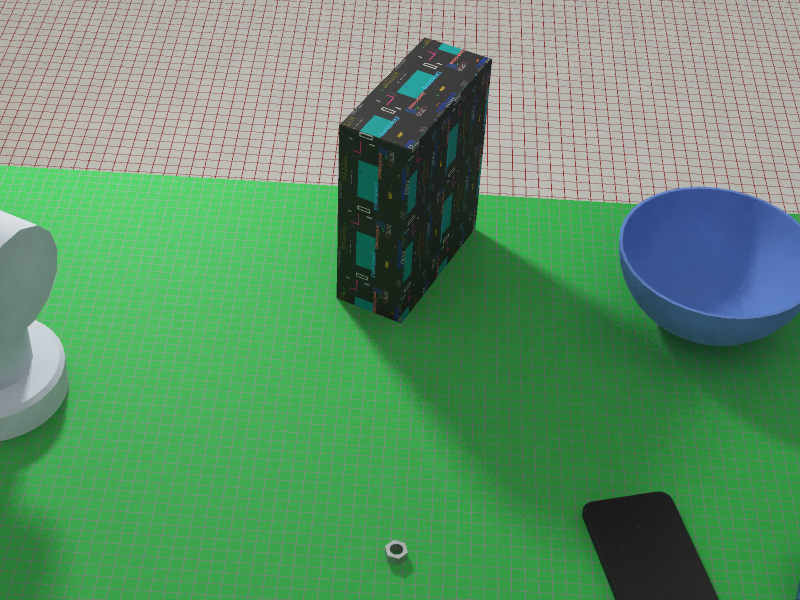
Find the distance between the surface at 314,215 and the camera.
Looking through the camera, the surface at 314,215 is about 1.41 metres away.
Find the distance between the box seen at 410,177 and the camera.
Looking through the camera, the box seen at 410,177 is about 1.19 metres away.
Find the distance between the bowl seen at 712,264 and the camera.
Looking through the camera, the bowl seen at 712,264 is about 1.36 metres away.
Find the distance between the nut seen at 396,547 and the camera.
Looking through the camera, the nut seen at 396,547 is about 1.12 metres away.
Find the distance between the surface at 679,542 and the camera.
Looking through the camera, the surface at 679,542 is about 1.12 metres away.
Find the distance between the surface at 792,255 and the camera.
Looking through the camera, the surface at 792,255 is about 1.32 metres away.
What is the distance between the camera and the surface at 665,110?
Relative to the camera, the surface at 665,110 sits at a depth of 2.82 metres.
